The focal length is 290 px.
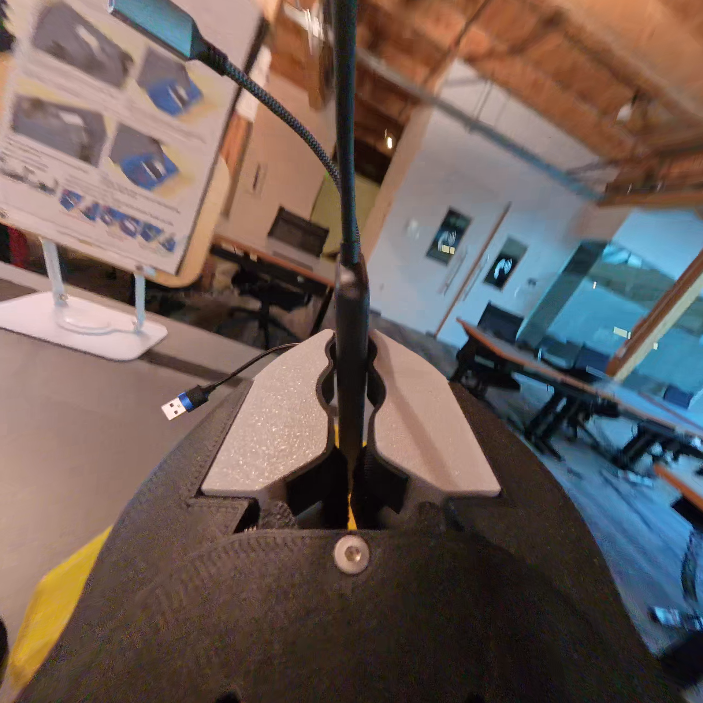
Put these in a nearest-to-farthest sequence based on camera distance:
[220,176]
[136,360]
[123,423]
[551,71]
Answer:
[123,423] → [220,176] → [136,360] → [551,71]

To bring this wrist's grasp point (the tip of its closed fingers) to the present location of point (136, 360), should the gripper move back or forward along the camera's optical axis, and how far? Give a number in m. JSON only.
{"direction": "forward", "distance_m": 0.371}

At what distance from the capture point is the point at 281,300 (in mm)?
2060

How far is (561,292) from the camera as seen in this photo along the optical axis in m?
4.789

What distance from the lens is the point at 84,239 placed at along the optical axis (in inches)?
18.06

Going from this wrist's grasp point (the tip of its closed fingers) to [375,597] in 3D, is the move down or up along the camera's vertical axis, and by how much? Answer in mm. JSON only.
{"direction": "down", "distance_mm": 46}

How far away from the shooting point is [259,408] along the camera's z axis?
84mm

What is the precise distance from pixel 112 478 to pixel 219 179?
0.449 metres

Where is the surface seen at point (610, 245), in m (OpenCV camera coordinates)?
(3.803, -1.549, 4.324)

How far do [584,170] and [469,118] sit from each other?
1767mm

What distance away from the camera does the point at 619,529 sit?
2.052m

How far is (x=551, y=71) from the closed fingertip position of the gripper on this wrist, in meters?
4.932

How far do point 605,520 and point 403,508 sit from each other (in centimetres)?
291.1

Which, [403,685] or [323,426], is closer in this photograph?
[403,685]

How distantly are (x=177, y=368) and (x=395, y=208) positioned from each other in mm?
4564

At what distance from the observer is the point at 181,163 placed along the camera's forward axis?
46.5 cm

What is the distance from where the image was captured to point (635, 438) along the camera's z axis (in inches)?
120.75

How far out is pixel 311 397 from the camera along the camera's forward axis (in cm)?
8.9

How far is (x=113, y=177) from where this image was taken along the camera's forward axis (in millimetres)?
454

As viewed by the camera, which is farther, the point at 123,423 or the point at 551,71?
the point at 551,71

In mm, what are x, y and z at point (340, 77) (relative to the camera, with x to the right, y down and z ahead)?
(-3, -63, 67)

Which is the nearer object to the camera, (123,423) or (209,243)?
(123,423)

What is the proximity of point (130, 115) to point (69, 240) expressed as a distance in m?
0.211

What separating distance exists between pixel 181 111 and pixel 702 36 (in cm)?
413.2

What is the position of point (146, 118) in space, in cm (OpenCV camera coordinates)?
(-31.2, -35.5, 44.9)

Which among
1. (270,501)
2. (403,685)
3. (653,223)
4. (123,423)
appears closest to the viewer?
(403,685)

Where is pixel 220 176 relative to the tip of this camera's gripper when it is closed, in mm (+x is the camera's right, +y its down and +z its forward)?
(-211, -275, 334)
